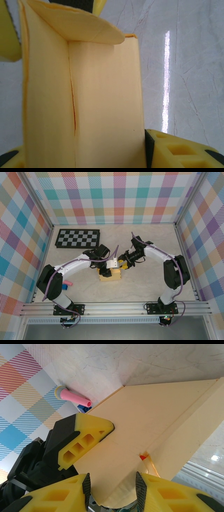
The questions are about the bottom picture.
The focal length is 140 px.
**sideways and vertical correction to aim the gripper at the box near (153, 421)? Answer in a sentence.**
Move 0.037 meters right and 0.024 meters up to align with the box near (153, 421).

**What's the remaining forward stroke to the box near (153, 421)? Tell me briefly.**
0.047 meters forward.

